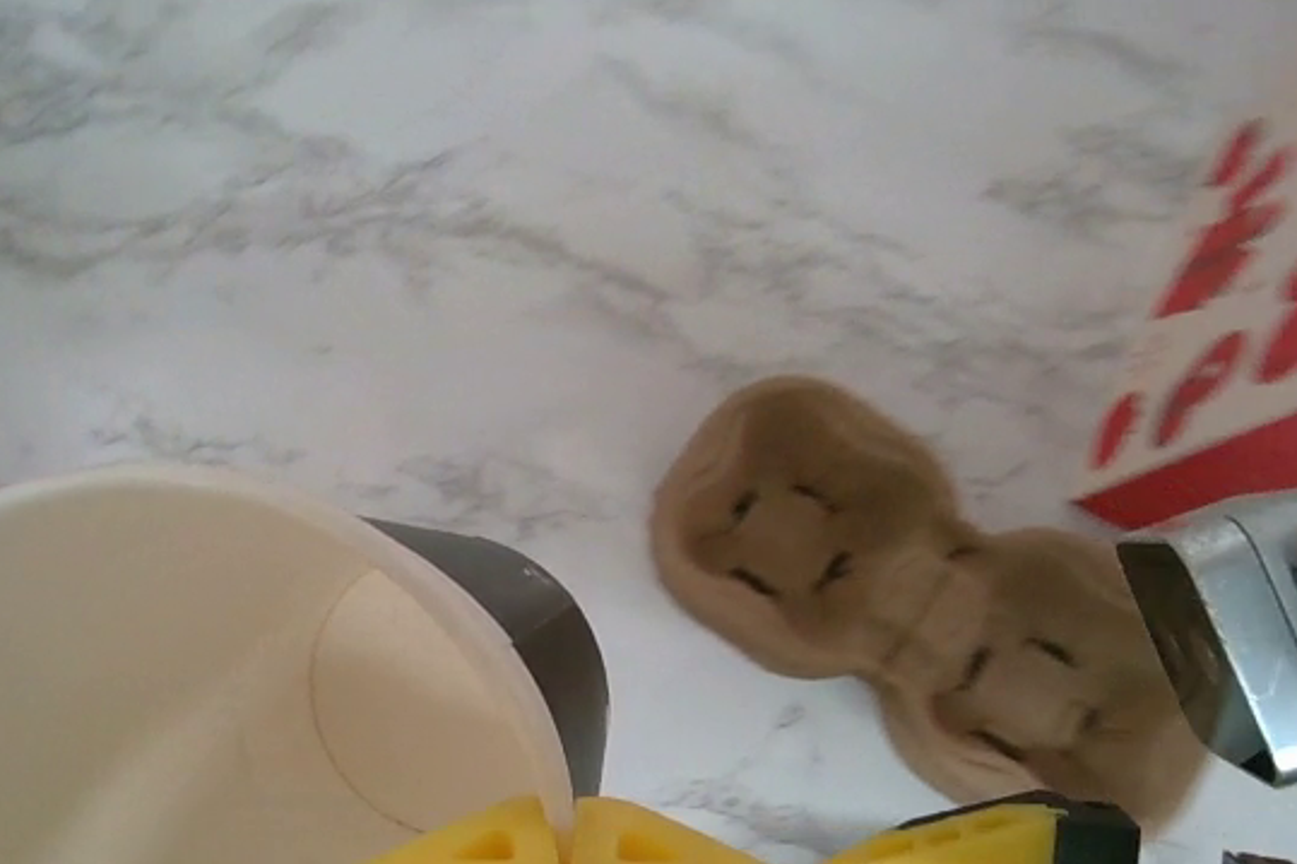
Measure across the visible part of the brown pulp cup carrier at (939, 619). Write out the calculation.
Real size ≈ 21.3 cm
Edge pixels: (673, 464), (1199, 770)
Size in the image = √((1199 − 673)² + (770 − 464)²) = 609 px
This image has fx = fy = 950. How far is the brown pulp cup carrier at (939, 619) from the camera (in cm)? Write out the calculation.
Distance = focal length × real size / size in the image = 950 × 21.3 / 609 = 33.2 cm
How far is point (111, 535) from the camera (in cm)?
11.5
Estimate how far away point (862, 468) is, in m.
0.372
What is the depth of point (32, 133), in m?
0.456
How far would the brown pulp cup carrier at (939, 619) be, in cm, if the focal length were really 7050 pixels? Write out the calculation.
Distance = focal length × real size / size in the image = 7050 × 21.3 / 609 = 246.6 cm
